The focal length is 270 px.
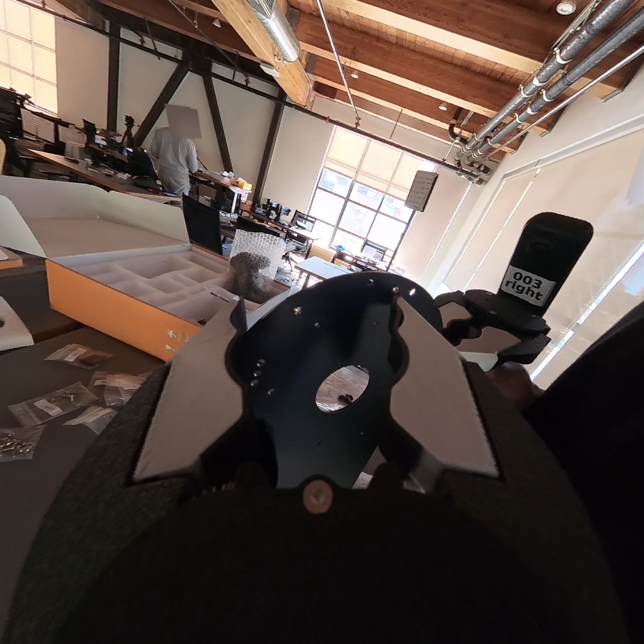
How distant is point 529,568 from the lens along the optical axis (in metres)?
0.045

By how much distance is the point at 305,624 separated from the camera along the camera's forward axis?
1.49 inches

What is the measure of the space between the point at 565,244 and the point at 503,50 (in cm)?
373.6

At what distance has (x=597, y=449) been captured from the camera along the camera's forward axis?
21.2cm

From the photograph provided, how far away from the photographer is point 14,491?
0.233m

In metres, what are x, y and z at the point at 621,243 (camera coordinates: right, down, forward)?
(2.227, -0.588, 2.012)

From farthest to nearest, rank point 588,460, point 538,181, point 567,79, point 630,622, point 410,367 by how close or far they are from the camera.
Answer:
point 538,181 → point 567,79 → point 588,460 → point 630,622 → point 410,367

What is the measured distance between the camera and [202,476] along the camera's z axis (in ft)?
0.203

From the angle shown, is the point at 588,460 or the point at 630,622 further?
the point at 588,460

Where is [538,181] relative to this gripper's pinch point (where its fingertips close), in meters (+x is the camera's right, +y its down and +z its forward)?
(2.757, -1.776, 3.293)

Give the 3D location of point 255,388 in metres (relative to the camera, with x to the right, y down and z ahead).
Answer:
(-0.034, 0.034, 0.139)

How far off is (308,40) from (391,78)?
1.290 m

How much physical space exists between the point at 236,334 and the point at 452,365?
3.03 inches

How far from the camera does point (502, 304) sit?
0.260 meters

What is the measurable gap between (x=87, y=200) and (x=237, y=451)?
0.941 m

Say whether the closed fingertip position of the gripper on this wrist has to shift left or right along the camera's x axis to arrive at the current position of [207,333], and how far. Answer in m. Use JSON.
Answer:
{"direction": "left", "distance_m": 0.043}

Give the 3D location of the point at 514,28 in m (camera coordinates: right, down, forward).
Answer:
(1.767, -2.696, 2.477)

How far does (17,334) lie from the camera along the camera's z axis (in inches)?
13.96

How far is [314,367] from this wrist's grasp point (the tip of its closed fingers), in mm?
40

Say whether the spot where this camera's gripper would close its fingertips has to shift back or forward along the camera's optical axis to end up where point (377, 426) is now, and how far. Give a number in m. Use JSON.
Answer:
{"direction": "forward", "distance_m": 0.052}

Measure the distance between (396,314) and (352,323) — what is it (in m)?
0.030

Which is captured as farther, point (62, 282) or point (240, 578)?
point (62, 282)

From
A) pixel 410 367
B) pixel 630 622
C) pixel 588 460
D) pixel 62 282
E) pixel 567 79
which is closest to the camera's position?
pixel 410 367

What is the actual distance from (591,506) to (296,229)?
4.505 meters

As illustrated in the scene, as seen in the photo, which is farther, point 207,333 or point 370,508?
point 207,333

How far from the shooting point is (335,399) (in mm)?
492

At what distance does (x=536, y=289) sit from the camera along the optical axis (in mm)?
247
